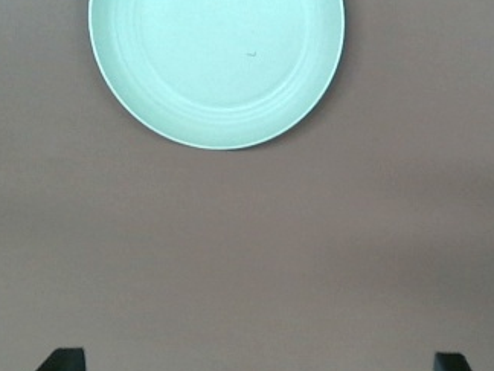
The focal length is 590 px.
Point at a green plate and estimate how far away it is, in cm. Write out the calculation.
Position in the image: (217, 9)
Opposite edges: (90, 19), (343, 19)
Span in pixels = 343 - 90 = 253 px
Physical span: about 22.6 cm
Depth = focal length * physical span / span in pixels = 590 * 22.6 / 253 = 52.7 cm
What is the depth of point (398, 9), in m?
0.543
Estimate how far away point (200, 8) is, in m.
0.540
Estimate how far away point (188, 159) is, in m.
0.576
